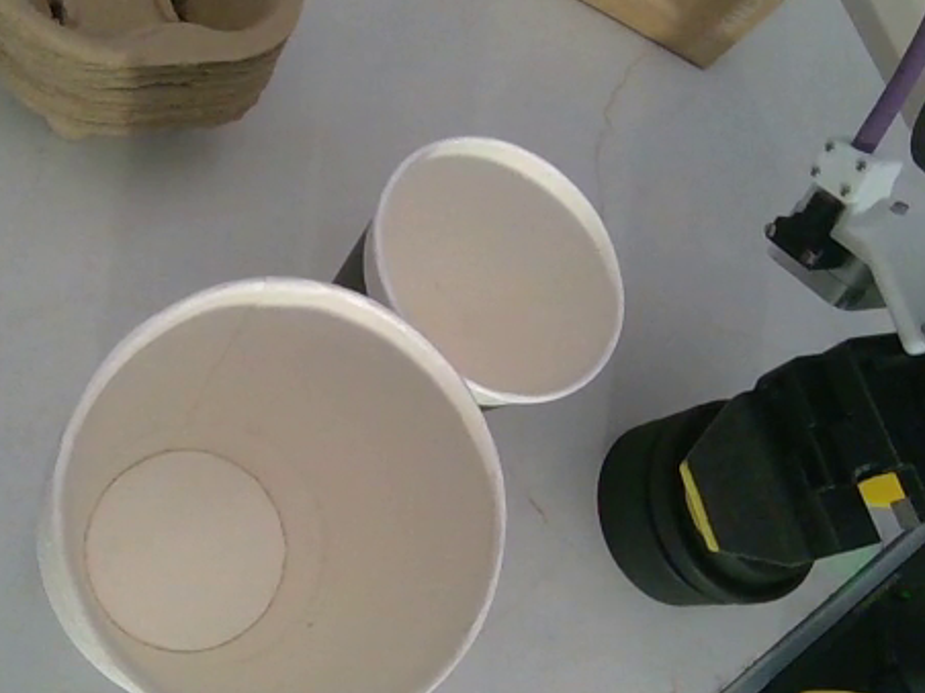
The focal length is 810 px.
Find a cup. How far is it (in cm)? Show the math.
Position in the image: (483, 248)
Endpoints: (391, 178), (604, 360)
Apparent size = √((604 − 391)² + (360 − 178)²) = 280 px
Physical size ≈ 8.6 cm
Distance = focal length × physical size / apparent size = 810 × 8.6 / 280 = 24.9 cm
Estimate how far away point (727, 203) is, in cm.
46.3
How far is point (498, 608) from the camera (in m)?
0.34
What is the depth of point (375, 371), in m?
0.18
